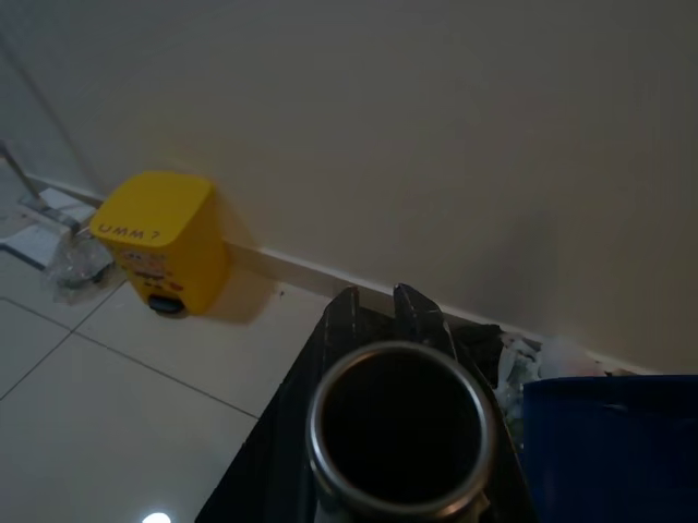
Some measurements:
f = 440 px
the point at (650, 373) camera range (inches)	30
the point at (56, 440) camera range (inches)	33
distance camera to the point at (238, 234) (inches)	40
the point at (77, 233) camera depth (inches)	44
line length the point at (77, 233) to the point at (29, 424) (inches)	19
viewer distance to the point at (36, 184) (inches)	50
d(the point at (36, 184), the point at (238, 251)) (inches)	29
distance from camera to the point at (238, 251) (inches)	41
